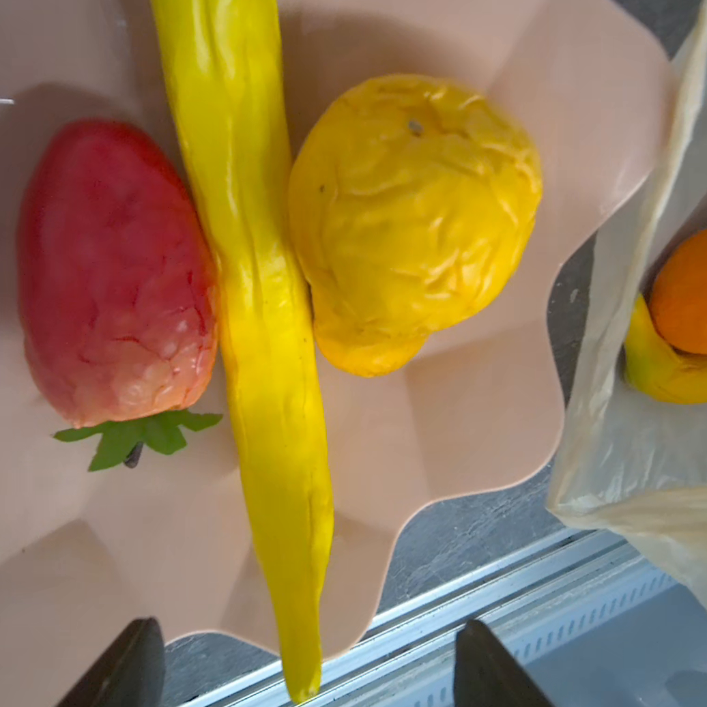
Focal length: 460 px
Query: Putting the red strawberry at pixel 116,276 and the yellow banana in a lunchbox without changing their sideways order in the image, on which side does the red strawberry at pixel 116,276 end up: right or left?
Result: left
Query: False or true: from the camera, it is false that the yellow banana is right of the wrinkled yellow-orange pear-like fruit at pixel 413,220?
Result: true
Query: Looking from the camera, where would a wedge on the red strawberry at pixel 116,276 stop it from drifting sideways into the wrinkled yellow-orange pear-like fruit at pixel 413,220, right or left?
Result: right
